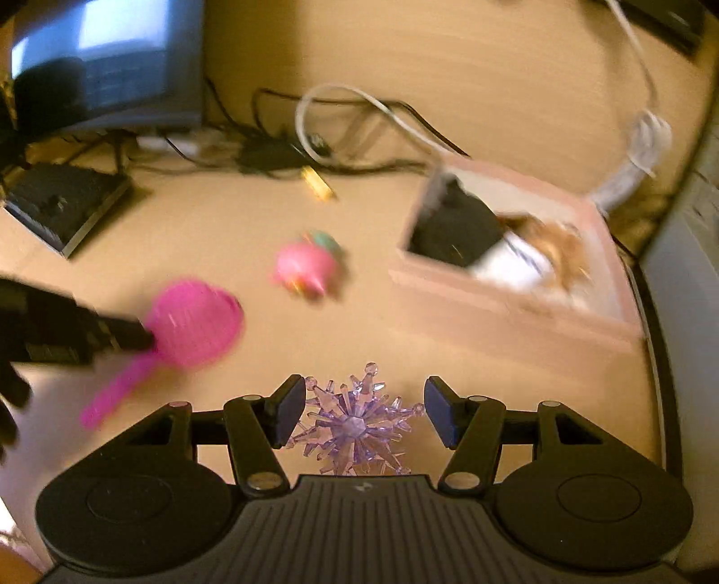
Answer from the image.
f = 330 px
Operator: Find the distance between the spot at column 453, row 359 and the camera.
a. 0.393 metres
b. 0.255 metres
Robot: b
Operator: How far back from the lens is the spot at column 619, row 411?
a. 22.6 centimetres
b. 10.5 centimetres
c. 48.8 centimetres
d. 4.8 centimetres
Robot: a
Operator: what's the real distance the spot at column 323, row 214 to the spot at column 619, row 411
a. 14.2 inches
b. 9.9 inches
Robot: a
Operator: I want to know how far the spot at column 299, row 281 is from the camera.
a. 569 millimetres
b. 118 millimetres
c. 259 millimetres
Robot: c
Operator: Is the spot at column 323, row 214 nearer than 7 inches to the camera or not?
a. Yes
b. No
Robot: b
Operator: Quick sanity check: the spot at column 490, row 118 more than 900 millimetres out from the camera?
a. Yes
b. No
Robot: b
